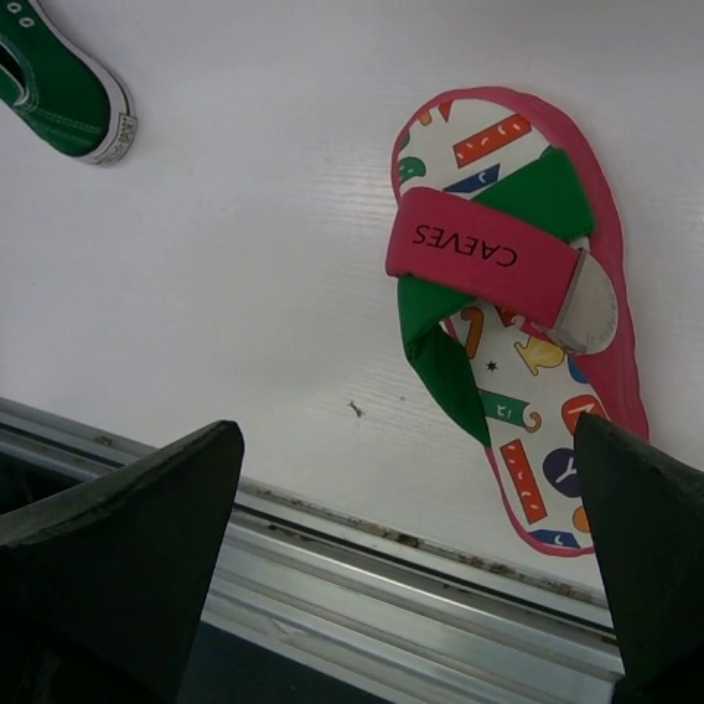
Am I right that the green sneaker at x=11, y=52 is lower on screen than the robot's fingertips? no
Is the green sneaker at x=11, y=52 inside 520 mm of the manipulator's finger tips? yes
